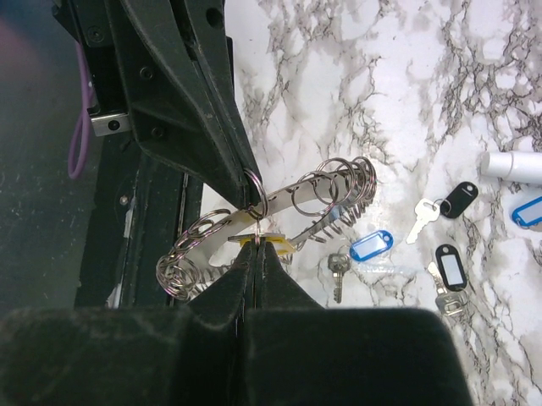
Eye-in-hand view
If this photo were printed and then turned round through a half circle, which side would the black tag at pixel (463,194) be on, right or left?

left

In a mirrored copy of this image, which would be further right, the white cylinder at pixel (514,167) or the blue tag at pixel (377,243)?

the blue tag

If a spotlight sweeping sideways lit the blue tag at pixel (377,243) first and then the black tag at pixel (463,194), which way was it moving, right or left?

right

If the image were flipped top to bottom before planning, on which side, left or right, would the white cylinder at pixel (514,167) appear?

right

